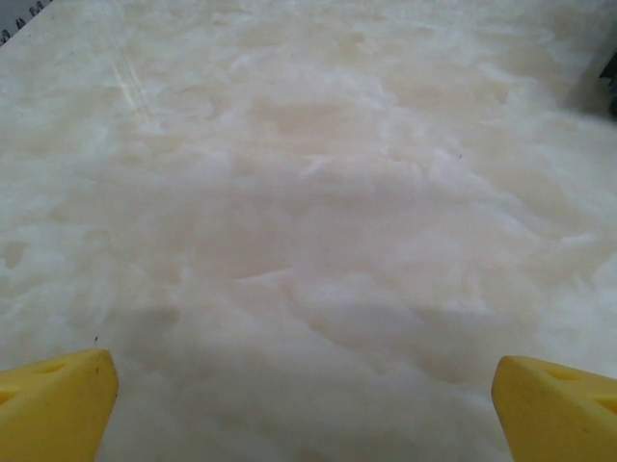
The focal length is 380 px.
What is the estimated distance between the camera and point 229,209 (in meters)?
0.170

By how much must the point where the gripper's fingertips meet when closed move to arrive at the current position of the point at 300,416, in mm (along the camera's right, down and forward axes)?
(-1, 24, 26)

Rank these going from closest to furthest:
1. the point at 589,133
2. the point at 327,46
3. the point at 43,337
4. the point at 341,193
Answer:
the point at 43,337, the point at 341,193, the point at 589,133, the point at 327,46

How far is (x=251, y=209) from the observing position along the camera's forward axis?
170 millimetres

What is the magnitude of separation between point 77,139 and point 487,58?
24.7cm

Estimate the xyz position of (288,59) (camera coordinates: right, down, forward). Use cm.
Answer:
(-0.9, -11.2, 24.1)

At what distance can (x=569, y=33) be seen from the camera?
252 mm

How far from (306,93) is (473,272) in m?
0.136

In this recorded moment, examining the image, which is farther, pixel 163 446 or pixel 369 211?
pixel 369 211

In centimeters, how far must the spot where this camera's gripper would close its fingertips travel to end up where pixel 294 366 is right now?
3.7

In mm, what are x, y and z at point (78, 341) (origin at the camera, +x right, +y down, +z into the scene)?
(-81, 39, 136)

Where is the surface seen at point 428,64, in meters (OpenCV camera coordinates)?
(0.079, -0.106, 0.235)

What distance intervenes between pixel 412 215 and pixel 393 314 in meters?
0.048

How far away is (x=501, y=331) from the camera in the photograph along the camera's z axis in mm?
134

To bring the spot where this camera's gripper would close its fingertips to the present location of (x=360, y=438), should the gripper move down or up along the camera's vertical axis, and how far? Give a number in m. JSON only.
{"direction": "down", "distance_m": 0.029}

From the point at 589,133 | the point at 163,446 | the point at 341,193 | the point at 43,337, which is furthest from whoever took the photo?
the point at 589,133

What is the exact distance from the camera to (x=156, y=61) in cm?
24.5

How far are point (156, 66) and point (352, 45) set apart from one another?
128 millimetres

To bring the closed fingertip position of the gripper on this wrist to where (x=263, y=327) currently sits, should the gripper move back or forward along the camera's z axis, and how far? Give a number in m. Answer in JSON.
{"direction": "forward", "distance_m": 0.044}

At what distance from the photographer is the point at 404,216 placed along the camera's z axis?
165 millimetres

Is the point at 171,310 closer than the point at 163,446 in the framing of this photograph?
No

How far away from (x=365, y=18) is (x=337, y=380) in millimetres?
252

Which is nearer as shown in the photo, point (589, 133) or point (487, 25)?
point (589, 133)

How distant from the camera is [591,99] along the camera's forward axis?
0.210m

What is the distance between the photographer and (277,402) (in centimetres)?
12.2

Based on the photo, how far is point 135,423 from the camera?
120mm

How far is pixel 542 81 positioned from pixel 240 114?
17.8cm
